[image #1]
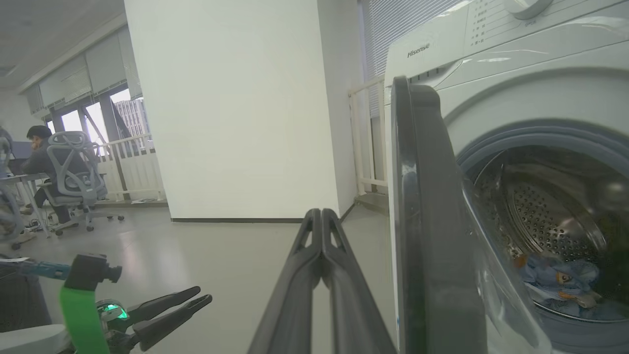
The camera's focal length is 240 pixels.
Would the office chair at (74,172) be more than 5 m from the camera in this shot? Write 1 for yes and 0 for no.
0
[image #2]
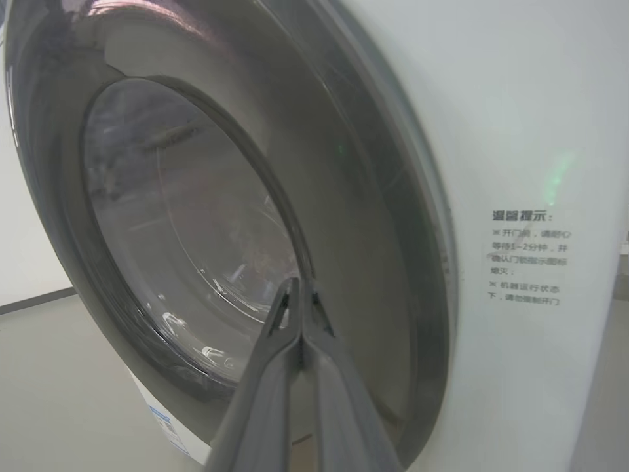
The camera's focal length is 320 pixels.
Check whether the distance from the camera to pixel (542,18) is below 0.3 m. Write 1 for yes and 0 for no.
1
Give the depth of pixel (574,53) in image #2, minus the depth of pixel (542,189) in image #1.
-0.49 m.
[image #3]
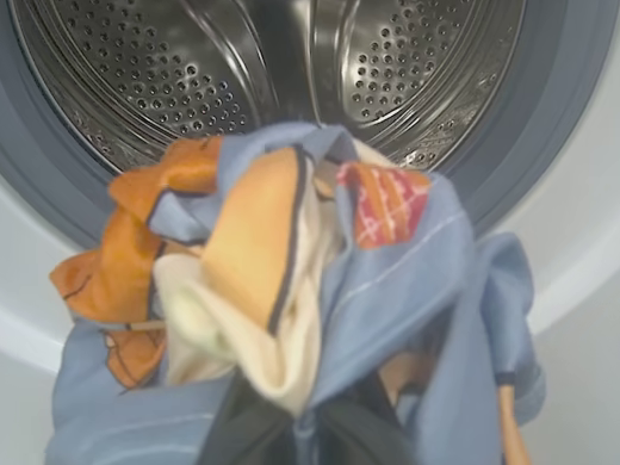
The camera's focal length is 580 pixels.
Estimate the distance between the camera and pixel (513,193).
0.35 m.
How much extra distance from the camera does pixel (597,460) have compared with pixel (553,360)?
0.07 m.
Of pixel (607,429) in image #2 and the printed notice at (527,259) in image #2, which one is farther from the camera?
Pixel (607,429) in image #2.
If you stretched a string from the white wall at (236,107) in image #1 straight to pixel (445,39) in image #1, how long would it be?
1.88 m.
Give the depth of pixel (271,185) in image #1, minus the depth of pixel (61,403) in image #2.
1.26 m.
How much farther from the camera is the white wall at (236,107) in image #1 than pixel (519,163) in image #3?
1.67 m.
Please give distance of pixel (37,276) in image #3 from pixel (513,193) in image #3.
0.29 m.
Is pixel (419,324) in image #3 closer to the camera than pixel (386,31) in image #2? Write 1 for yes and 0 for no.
1
